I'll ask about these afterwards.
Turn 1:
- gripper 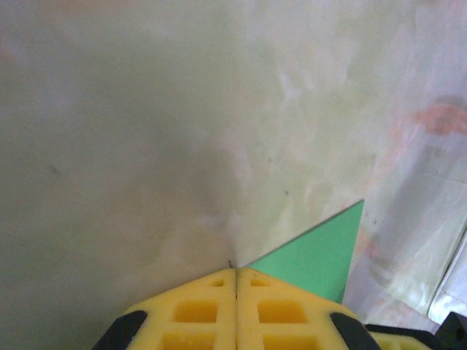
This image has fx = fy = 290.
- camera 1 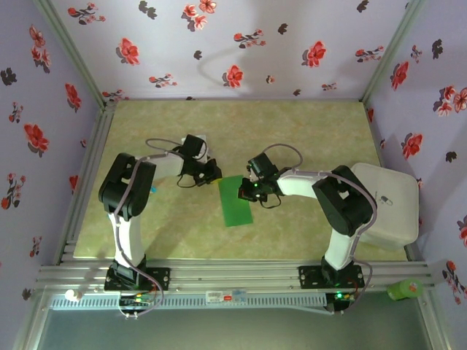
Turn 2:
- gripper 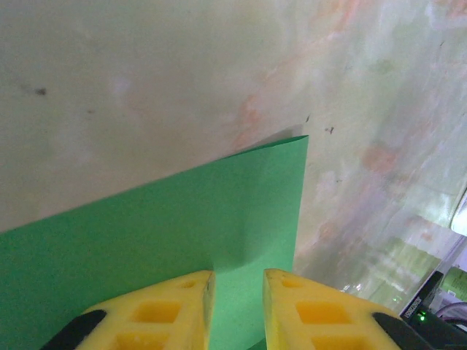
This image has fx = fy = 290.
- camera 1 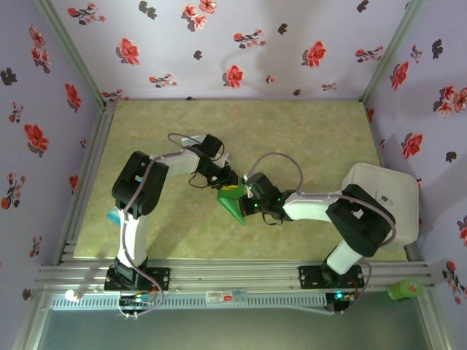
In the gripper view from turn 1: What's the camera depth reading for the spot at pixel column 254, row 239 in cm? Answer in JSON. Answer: {"answer_cm": 9.5}
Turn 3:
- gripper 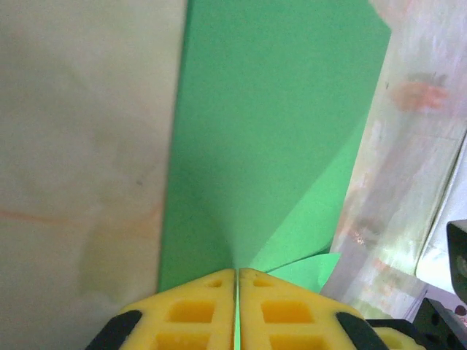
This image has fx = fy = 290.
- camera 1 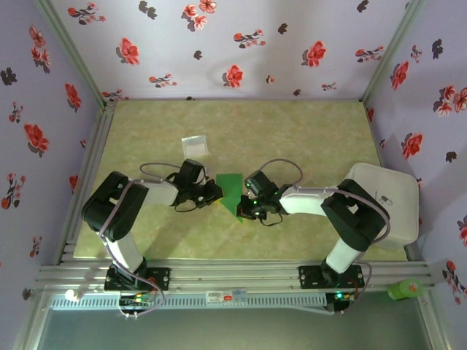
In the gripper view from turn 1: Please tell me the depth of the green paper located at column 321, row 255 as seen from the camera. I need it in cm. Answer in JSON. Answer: {"answer_cm": 13.1}
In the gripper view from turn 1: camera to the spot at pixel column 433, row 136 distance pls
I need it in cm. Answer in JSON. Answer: {"answer_cm": 18.1}
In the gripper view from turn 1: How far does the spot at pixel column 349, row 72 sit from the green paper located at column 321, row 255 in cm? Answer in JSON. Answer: {"answer_cm": 7.9}
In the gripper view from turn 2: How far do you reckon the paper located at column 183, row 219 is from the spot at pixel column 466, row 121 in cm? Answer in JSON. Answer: {"answer_cm": 26.1}
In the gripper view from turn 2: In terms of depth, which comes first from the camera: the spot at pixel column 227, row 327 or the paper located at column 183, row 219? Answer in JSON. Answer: {"answer": "paper located at column 183, row 219"}
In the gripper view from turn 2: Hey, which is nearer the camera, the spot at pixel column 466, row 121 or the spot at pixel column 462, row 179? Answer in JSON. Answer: {"answer": "spot at pixel column 466, row 121"}
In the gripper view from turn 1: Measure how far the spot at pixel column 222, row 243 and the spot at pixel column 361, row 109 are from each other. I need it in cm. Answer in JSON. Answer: {"answer_cm": 7.6}
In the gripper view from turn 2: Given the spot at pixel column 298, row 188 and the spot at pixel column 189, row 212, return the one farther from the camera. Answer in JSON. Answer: {"answer": "spot at pixel column 298, row 188"}
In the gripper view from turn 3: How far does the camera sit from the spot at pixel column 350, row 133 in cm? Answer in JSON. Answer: {"answer_cm": 13.0}
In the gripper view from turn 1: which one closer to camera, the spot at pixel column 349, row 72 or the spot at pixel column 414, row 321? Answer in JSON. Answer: {"answer": "spot at pixel column 349, row 72"}
